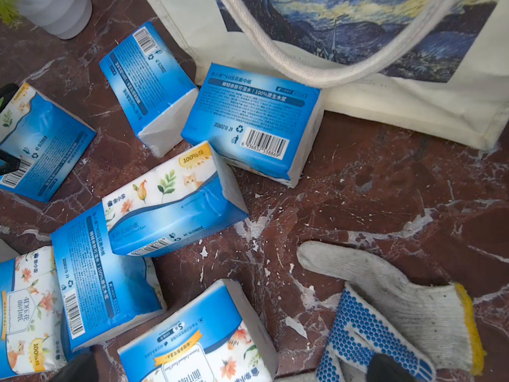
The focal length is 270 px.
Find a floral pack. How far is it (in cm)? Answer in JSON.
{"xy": [29, 342], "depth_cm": 30.8}
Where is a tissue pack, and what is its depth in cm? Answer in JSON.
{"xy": [205, 358], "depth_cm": 24.6}
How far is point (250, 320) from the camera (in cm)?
26.5
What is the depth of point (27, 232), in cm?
44.4
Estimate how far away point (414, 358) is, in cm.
24.5
